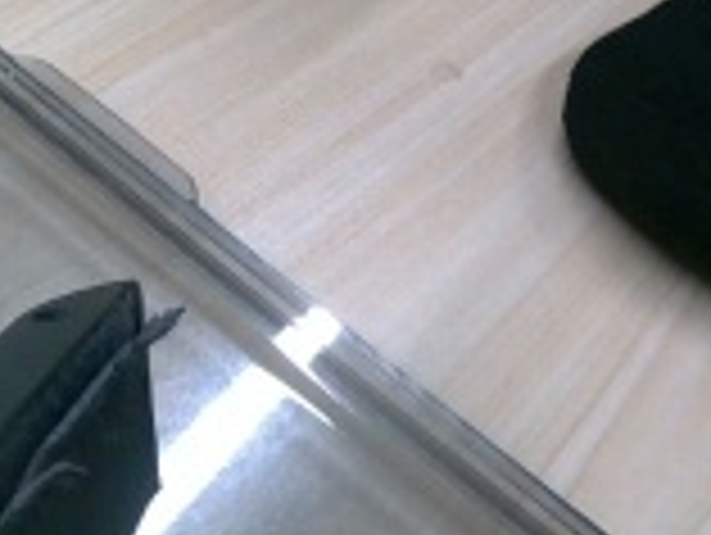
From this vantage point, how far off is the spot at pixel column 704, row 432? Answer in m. 0.162
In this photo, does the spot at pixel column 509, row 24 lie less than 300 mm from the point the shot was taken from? Yes
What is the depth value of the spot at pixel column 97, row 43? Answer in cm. 18.9
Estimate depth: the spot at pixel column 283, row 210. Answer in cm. 17.4
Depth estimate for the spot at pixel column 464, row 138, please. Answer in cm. 19.1
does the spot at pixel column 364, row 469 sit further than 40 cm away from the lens No
